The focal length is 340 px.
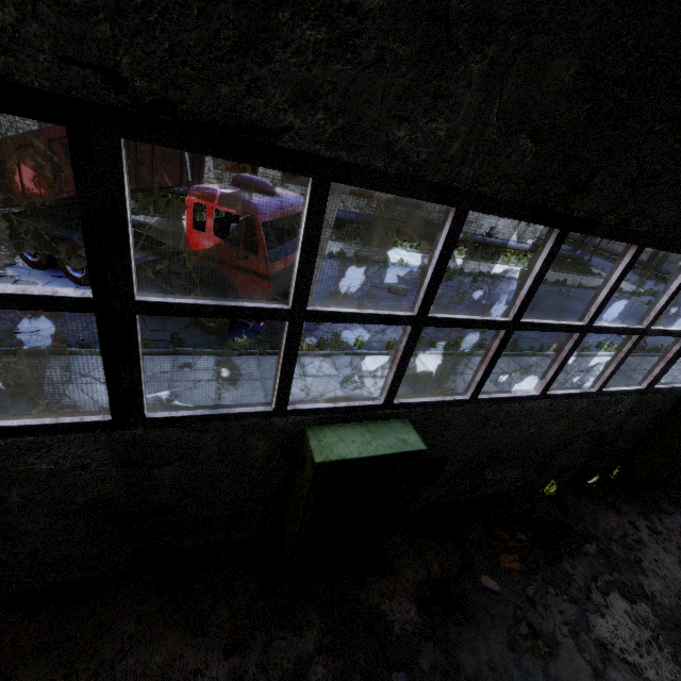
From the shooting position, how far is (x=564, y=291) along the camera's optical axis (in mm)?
23109

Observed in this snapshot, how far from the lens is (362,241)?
73.1ft

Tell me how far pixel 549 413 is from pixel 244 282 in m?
6.78

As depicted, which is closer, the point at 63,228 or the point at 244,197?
the point at 244,197

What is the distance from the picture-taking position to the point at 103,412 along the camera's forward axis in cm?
304

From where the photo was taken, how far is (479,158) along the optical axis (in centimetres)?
269

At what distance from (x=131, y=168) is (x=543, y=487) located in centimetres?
1155

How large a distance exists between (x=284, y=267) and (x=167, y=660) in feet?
23.6

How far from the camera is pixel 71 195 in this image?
27.5ft

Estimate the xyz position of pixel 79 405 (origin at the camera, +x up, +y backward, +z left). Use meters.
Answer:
(-1.24, -6.44, 4.94)

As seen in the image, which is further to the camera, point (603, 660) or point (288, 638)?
point (603, 660)

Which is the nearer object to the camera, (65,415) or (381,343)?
(65,415)

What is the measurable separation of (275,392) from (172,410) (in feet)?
3.17

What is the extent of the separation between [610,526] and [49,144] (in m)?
14.7

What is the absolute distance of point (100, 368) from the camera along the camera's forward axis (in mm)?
7383

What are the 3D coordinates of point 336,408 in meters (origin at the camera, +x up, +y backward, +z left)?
(-0.76, -3.82, 0.04)

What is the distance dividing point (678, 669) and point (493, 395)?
469 cm

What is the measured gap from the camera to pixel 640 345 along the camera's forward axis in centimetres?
1551

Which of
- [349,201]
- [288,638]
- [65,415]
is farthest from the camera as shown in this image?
[349,201]

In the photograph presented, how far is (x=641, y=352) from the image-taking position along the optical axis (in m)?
16.0

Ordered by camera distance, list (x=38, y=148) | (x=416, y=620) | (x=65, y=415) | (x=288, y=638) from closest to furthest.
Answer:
(x=65, y=415) < (x=288, y=638) < (x=416, y=620) < (x=38, y=148)

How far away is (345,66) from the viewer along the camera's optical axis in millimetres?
2098

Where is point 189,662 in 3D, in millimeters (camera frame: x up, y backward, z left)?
(-3563, -3770, 1667)
